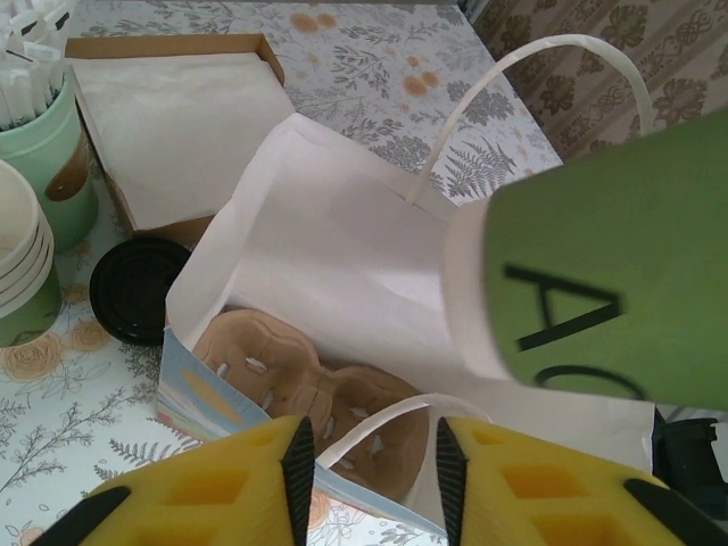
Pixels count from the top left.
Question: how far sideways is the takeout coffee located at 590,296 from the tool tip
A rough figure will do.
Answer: 5 cm to the right

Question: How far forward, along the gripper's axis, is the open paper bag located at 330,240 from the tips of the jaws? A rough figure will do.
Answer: 18 cm

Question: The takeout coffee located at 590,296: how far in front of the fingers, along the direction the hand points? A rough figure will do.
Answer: 2 cm

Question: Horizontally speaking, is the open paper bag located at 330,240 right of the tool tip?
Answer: no

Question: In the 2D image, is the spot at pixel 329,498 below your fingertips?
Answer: yes

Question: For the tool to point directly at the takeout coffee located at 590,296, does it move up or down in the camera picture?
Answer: up

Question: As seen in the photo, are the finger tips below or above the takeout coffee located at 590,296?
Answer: below

